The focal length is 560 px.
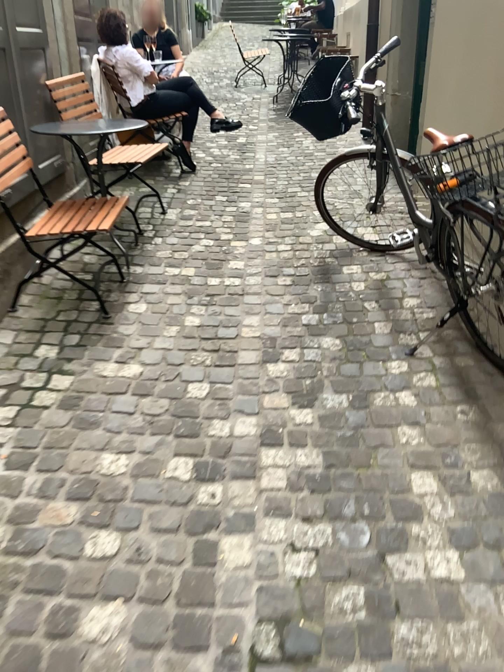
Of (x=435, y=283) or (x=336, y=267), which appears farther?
(x=336, y=267)

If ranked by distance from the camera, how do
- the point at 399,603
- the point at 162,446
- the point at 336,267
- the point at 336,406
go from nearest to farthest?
the point at 399,603
the point at 162,446
the point at 336,406
the point at 336,267

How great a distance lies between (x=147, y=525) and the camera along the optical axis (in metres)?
1.70

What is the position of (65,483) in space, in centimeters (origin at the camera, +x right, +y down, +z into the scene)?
(-60, 50, 182)

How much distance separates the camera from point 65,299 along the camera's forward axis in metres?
2.84

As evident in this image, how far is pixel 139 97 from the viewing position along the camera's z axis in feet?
14.3

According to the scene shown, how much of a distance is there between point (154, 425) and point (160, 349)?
1.66 feet

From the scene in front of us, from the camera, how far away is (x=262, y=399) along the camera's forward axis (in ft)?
7.28

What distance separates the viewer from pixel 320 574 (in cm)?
155

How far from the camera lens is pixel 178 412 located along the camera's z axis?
84.6 inches

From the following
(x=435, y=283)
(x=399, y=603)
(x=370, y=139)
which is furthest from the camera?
(x=435, y=283)

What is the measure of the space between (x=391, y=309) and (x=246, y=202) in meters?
1.78

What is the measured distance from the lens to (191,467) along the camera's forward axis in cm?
191

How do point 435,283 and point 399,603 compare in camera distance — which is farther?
point 435,283

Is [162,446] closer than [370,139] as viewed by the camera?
Yes

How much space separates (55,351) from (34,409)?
383 mm

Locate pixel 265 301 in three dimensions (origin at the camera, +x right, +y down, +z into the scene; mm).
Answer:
(73, -137, 2871)

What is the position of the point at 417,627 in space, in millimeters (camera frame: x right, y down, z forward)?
(415, 745, 1404)

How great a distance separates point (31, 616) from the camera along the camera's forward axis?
4.75 feet

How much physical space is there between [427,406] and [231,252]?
5.49 ft

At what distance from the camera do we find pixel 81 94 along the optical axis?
345 cm

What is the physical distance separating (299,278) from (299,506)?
5.13ft

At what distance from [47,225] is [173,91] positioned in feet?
8.02
